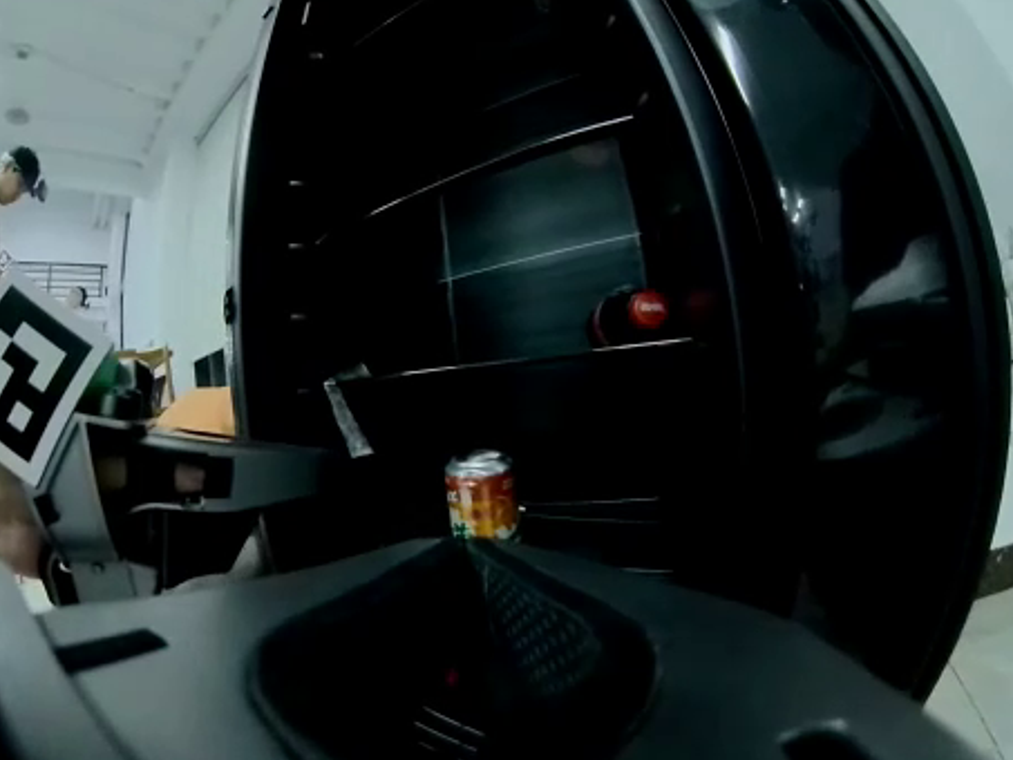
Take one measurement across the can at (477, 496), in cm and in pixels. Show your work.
Actual span ≈ 5.6 cm
Endpoints: (449, 500), (513, 492)
Apparent span = √((513 − 449)² + (500 − 492)²) = 64 px
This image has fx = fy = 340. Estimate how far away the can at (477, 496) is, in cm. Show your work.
Depth = focal length × actual span / apparent span = 340 × 5.6 / 64 = 29.7 cm
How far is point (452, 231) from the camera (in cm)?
48.8
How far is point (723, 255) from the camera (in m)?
0.095
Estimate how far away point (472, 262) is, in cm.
47.8
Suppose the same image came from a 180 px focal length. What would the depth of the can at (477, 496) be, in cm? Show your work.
Depth = focal length × actual span / apparent span = 180 × 5.6 / 64 = 15.7 cm
